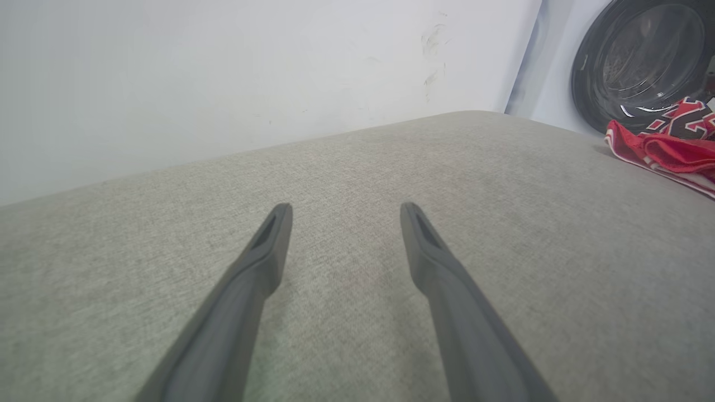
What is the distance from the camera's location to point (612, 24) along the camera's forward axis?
0.75 metres

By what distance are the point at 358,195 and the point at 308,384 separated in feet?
0.42

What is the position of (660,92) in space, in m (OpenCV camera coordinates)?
(0.838, -0.273, 0.710)

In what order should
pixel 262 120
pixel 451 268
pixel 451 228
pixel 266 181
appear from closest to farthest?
pixel 451 268 → pixel 451 228 → pixel 266 181 → pixel 262 120

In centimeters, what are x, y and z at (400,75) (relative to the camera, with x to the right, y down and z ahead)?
(9.7, -26.5, 62.6)

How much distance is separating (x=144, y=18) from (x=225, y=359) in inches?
17.07

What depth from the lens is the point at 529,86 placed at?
1.01 metres

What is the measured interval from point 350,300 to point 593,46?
110.2cm

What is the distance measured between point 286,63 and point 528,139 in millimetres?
384

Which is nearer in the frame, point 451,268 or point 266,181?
point 451,268

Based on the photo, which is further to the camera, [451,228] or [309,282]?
[451,228]

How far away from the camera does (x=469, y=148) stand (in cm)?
30.2

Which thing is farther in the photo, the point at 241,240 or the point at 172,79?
the point at 172,79

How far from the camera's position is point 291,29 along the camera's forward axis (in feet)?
1.44

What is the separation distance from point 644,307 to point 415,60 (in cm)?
62.6

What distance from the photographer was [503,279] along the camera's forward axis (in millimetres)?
138

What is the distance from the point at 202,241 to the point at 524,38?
113.1 centimetres

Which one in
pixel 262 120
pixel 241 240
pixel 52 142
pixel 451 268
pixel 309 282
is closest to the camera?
pixel 451 268

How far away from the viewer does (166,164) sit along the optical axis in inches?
15.94

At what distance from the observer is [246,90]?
0.43m

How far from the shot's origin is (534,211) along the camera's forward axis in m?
0.20

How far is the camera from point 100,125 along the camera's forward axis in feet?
1.11

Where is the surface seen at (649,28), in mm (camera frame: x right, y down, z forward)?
(782, -437, 679)
